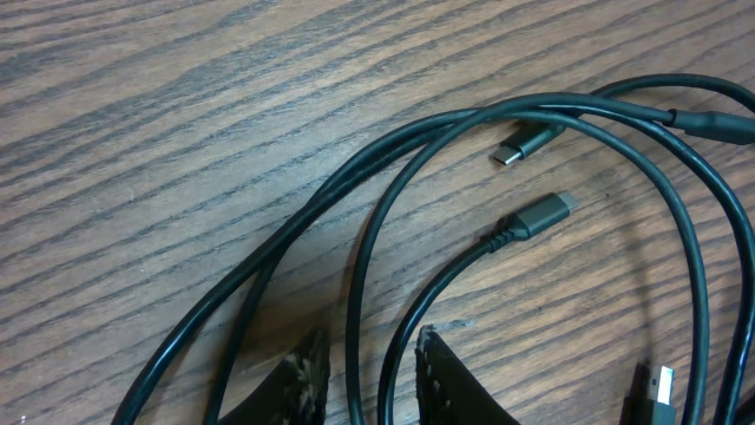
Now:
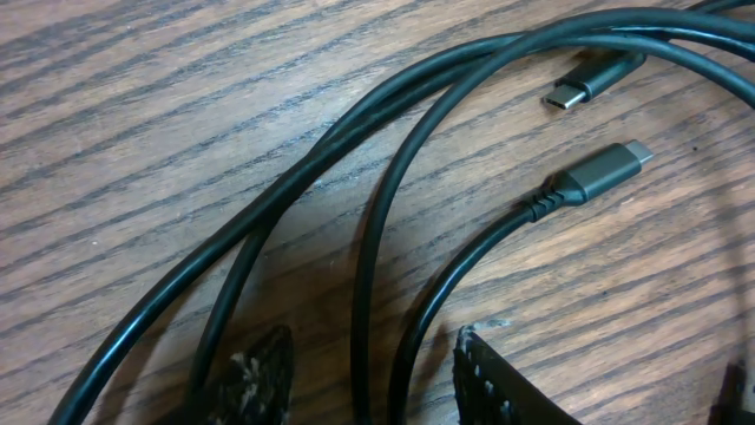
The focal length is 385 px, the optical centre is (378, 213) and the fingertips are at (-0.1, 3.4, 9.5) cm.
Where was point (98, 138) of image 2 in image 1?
[146, 189]
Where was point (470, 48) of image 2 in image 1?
[433, 120]
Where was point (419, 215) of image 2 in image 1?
[394, 247]
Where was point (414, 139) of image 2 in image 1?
[393, 190]
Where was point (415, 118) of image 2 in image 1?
[392, 173]
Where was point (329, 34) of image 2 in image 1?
[325, 108]
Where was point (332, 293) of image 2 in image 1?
[326, 308]
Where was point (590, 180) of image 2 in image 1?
[533, 221]
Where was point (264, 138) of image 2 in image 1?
[275, 188]
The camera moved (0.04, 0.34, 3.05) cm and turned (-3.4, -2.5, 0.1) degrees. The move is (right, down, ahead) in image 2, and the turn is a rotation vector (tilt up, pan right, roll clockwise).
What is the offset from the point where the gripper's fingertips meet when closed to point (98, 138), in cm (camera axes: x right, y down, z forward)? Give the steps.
Same point in image 1: (146, 189)
Lens distortion: small
Corrected for the turn = (146, 189) rotated by (3.4, 2.5, -0.1) degrees = (167, 167)
Disparity in x = 167 - 98 = 69 px
Pixels from centre = 167 - 378 = -211 px
Depth = (focal length * move right - pixels from centre * move ahead) / disparity = (385 * 0.04 - (-211) * 3.05) / 69 = (15.4 - (-643.55)) / 69 = 658.95 / 69 = 9.6 cm
Right of the camera ≈ -7.1 cm
Down from the camera ≈ -1.9 cm
Offset = (right, down, depth) - fingertips = (-7.1, -1.9, 9.6) - (-0.1, 3.4, 9.5) = (-7.0, -5.3, 0.1) cm
Is that point where the fingertips would close? no
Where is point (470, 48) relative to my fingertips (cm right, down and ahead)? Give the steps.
Same point in image 1: (433, 120)
Lens distortion: small
Corrected for the turn = (433, 120) rotated by (3.4, 2.5, -0.1) degrees = (451, 95)
Disparity in y = 95 - 48 = 47 px
Pixels from centre = 95 - 213 = -118 px
Depth = (focal length * move down - pixels from centre * move ahead) / disparity = (385 * 0.34 - (-118) * 3.05) / 47 = (130.9 - (-359.9)) / 47 = 490.8 / 47 = 10.4 cm
Right of the camera = (x - centre x) * depth / focal length = (470 - 378) * 10.4 / 385 = 2.5 cm
Down from the camera = (y - centre y) * depth / focal length = (48 - 213) * 10.4 / 385 = -4.5 cm
Offset = (right, down, depth) - fingertips = (2.5, -4.5, 10.4) - (-0.1, 3.4, 9.5) = (2.6, -7.9, 0.9) cm
Is that point where the fingertips would close? no
